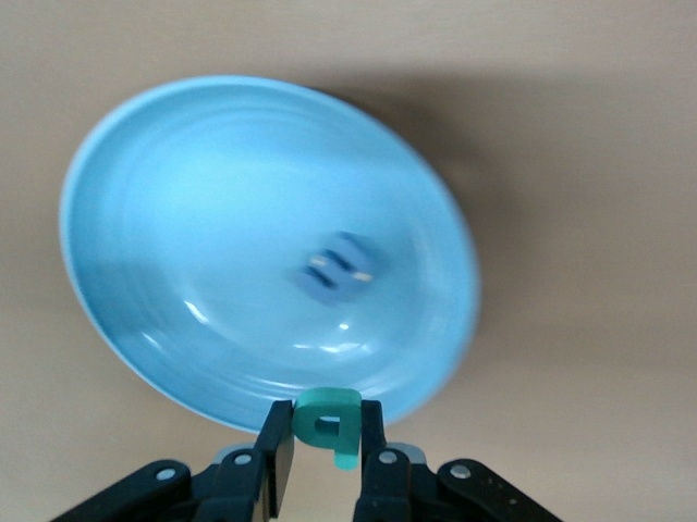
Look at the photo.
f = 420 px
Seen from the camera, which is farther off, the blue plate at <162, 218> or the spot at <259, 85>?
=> The blue plate at <162, 218>.
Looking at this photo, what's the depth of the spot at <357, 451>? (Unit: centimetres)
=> Approx. 15.6 centimetres.
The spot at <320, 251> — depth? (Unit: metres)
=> Approx. 0.207 metres.
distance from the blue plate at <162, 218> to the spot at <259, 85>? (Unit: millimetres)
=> Approx. 91 millimetres.
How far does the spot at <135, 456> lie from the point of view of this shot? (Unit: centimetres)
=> Approx. 31.6 centimetres.
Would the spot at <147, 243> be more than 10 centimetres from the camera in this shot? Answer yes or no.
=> Yes.
